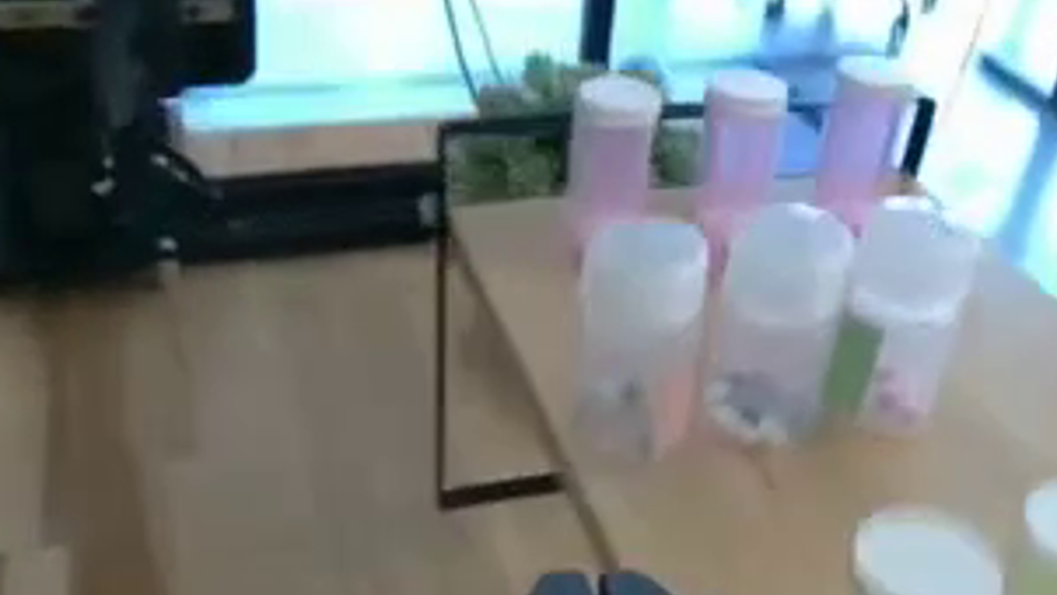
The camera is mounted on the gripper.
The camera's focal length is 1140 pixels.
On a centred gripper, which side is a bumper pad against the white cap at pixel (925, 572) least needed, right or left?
left
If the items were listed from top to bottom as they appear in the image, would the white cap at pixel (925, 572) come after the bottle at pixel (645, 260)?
yes
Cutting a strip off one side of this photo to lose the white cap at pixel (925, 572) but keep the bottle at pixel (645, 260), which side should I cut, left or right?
right
